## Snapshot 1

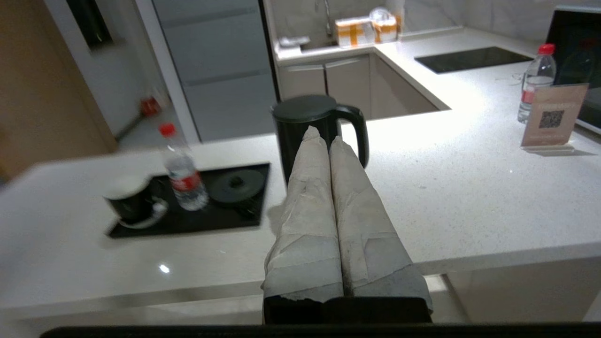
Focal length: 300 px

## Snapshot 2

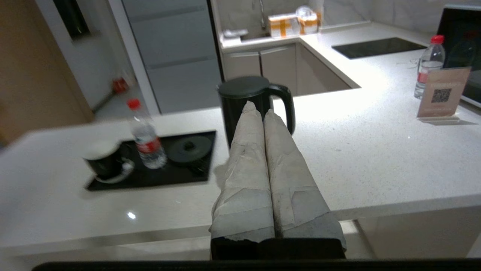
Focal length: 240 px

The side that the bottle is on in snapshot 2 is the left.
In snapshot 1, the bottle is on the left.
